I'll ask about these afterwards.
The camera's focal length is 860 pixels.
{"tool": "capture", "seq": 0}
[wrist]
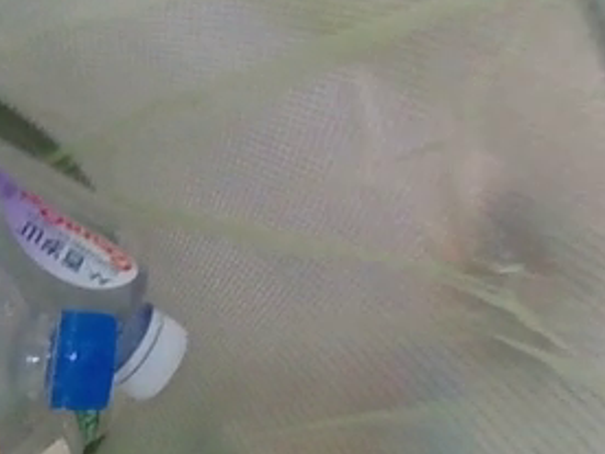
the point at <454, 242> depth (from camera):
244 mm
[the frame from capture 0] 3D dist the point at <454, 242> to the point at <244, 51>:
114 mm
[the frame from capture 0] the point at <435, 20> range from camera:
235 mm
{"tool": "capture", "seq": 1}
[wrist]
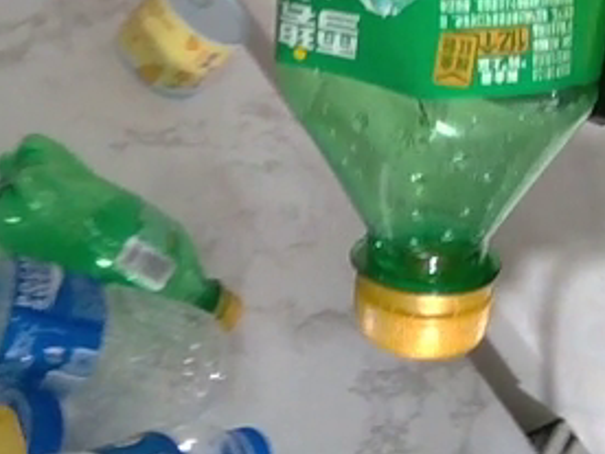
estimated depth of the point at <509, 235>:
726 mm
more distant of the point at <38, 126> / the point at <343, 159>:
the point at <38, 126>
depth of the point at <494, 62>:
144 mm
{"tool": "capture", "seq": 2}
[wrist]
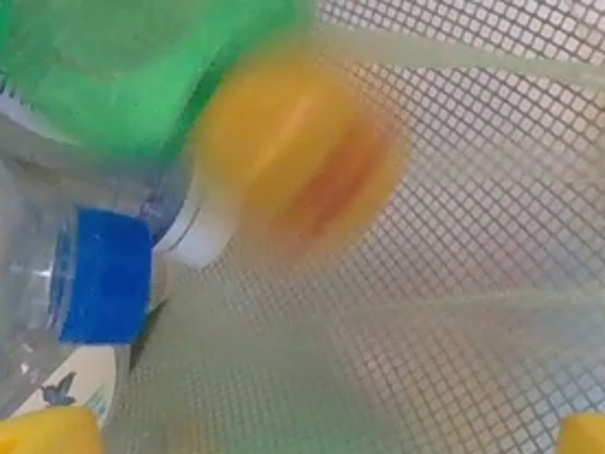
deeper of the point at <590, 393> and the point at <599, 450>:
the point at <590, 393>
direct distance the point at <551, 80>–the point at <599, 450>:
111 mm
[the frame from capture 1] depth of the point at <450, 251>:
173 mm
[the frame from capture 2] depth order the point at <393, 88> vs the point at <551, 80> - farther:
the point at <393, 88>
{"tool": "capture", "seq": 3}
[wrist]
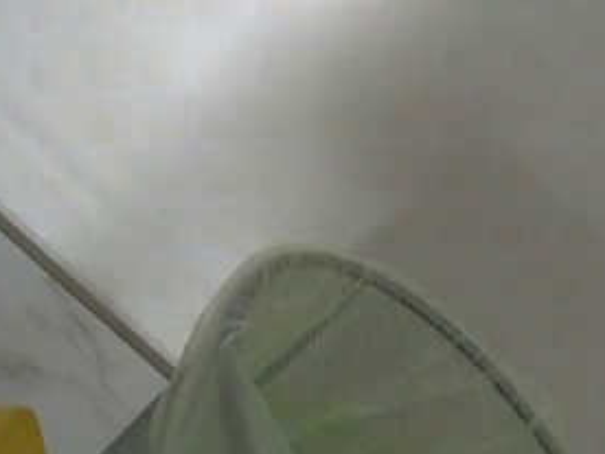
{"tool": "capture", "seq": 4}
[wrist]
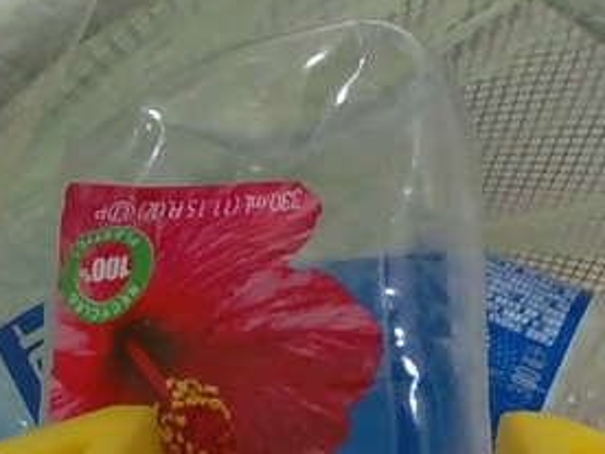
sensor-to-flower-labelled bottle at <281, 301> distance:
109 mm
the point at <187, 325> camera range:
107 mm
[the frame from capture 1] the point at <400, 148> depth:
158 mm
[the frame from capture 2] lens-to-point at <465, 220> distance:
200 mm
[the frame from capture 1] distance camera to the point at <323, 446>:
549 mm
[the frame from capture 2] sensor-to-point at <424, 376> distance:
199 mm
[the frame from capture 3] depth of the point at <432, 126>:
644 mm
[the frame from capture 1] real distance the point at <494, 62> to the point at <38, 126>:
437 mm
